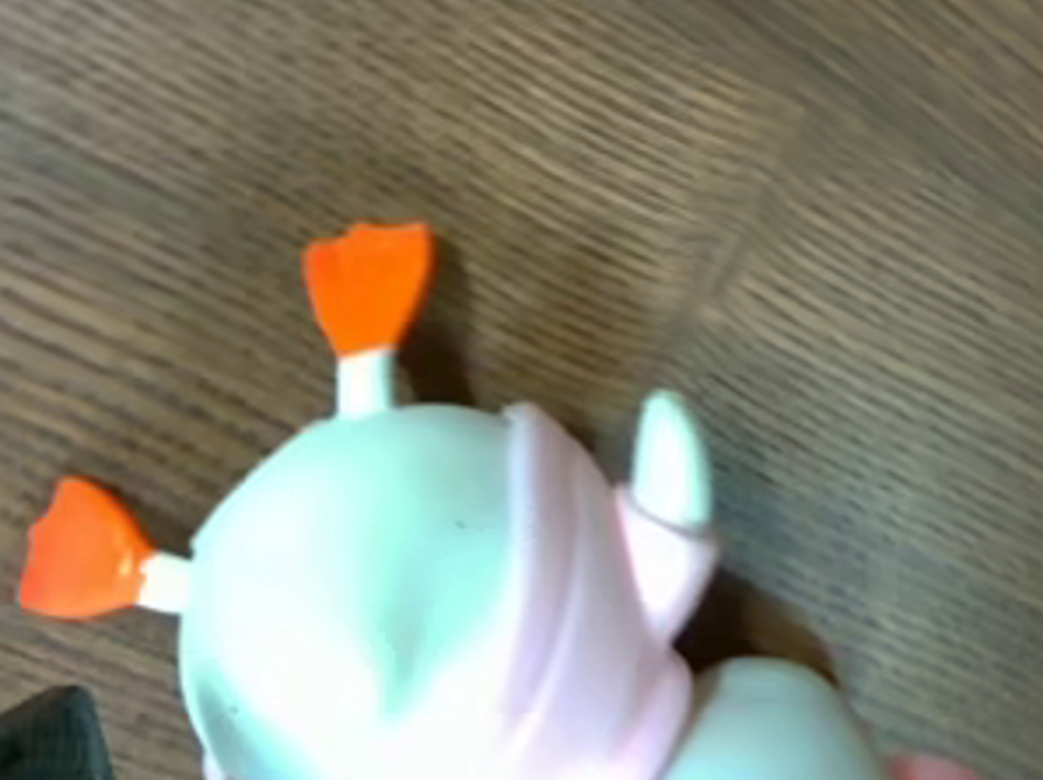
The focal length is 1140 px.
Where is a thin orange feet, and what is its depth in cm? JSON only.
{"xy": [369, 285], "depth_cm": 13.8}
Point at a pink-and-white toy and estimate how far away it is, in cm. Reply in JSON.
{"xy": [453, 669], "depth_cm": 11.0}
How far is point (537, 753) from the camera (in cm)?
11.7
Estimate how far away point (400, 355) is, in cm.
14.8
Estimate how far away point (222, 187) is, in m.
0.139
